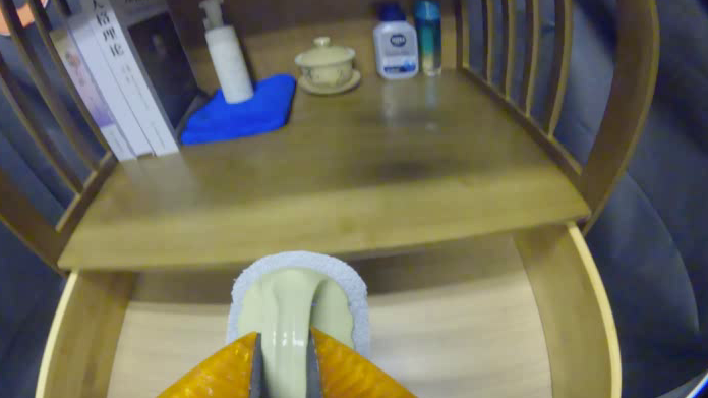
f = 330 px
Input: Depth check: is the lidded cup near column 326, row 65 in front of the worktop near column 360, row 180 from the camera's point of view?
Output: no
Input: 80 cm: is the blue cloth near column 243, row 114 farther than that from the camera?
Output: no
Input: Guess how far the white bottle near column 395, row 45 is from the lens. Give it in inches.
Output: 16.3 in
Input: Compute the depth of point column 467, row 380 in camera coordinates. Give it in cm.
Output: 25.6 cm
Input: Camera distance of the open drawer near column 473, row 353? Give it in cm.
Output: 27.7 cm
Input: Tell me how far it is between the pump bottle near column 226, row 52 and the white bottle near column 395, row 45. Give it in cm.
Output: 23.6 cm
